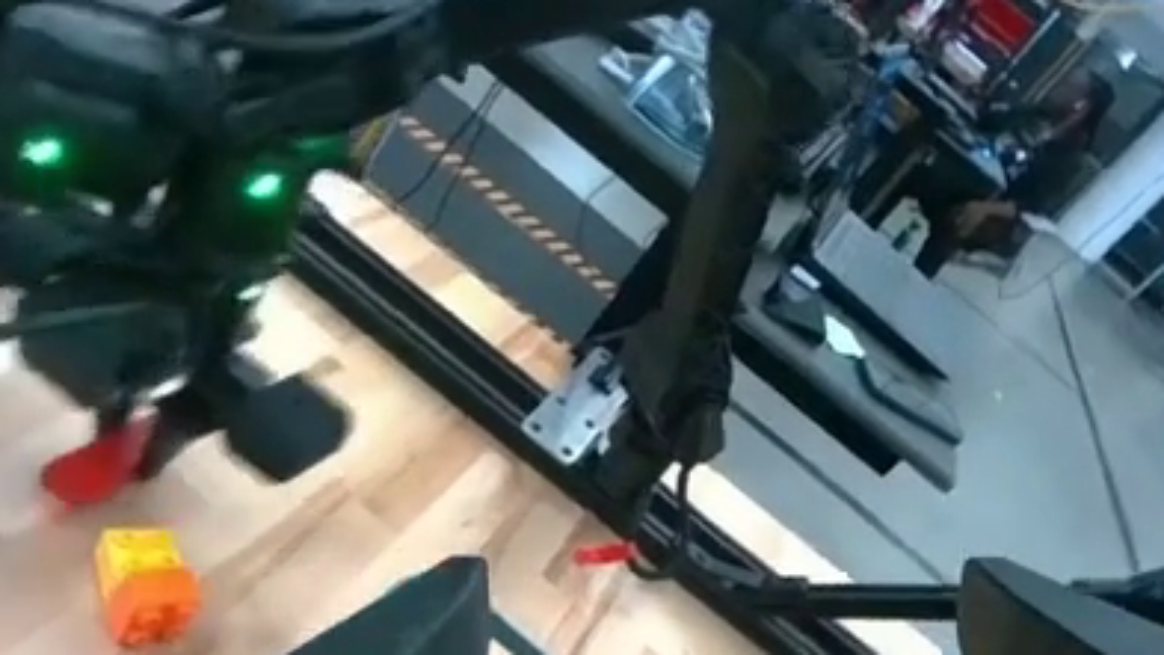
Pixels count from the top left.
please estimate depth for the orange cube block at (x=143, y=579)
The camera is 0.452m from the orange cube block at (x=143, y=579).
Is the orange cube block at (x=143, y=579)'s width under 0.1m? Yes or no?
yes
